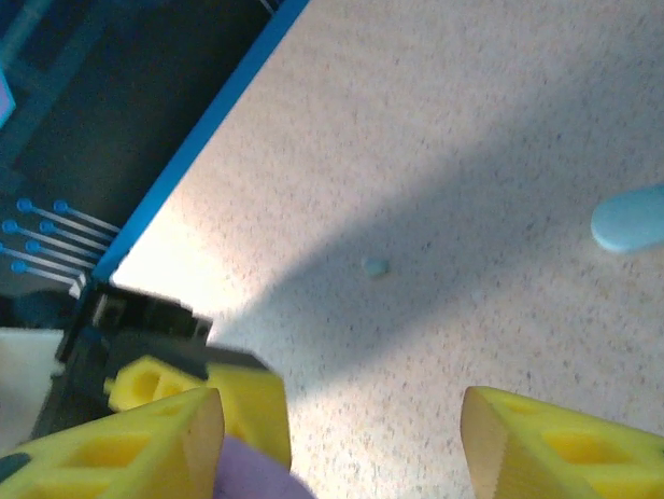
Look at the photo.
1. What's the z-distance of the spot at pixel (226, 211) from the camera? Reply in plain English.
It's 55.0 centimetres away.
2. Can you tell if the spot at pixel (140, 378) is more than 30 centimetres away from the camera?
no
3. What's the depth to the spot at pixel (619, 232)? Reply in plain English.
About 28.5 centimetres from the camera.
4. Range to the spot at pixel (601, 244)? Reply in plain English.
I'd say 29.8 centimetres.
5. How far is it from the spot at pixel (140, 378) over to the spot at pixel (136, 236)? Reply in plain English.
It's about 57.8 centimetres.
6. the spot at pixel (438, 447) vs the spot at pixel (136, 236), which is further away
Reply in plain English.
Farther: the spot at pixel (136, 236)
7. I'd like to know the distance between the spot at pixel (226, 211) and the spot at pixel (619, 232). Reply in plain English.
About 42.9 centimetres.
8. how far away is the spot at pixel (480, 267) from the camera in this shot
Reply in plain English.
That's 35.2 centimetres.
